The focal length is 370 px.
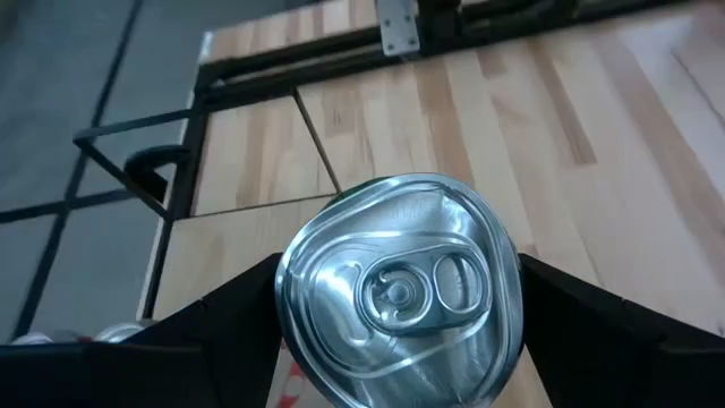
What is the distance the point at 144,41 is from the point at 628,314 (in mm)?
2801

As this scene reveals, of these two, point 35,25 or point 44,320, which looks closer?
point 44,320

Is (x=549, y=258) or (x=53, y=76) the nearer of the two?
(x=549, y=258)

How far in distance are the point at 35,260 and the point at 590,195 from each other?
2.135 m

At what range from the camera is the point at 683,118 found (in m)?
0.421

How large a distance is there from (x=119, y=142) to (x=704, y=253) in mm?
2141

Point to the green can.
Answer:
[399, 291]

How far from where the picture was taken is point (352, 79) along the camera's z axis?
1.881 ft

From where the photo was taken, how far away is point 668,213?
0.374 m

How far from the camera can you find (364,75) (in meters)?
0.572

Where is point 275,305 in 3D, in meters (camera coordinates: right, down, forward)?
(-0.022, 0.024, 0.090)

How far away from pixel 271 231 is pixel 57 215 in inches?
74.35

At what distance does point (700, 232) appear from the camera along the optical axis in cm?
35.8

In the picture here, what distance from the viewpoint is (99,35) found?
7.839 feet

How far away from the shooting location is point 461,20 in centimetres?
50.5

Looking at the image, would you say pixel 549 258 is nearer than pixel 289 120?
Yes

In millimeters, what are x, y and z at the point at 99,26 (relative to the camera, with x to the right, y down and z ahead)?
(-1807, -1226, 2453)

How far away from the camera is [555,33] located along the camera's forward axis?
53.2 cm
